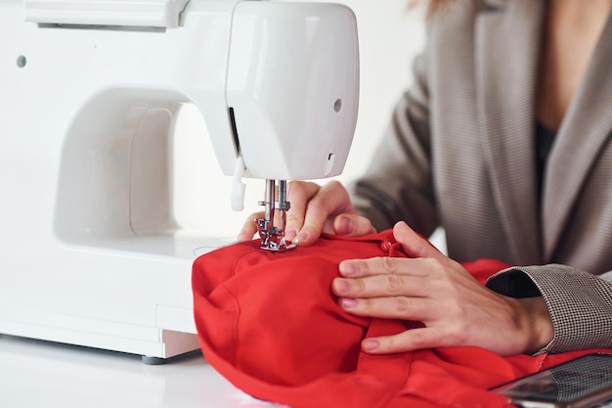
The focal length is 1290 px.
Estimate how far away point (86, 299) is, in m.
0.932
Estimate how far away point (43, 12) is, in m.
0.934
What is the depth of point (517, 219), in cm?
130.8
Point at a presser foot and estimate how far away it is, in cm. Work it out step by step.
Pixel: (274, 239)
Edge pixels: (257, 223), (292, 249)
Size in the image = √((292 − 257)² + (249 − 223)²) = 44 px
Real size ≈ 3.0 cm
Depth = focal length × real size / size in the image = 1290 × 3.0 / 44 = 88.0 cm
